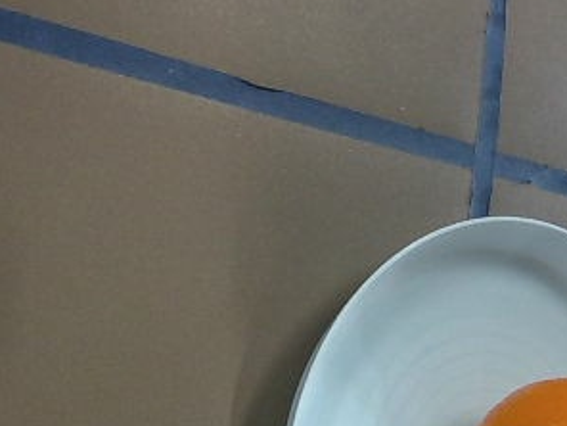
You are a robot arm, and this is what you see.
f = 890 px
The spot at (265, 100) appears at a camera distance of 303 millimetres.
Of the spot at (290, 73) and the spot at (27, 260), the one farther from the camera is the spot at (290, 73).
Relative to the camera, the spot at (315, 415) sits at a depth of 289 millimetres.
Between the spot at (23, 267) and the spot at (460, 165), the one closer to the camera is the spot at (23, 267).
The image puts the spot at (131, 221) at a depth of 277 millimetres.
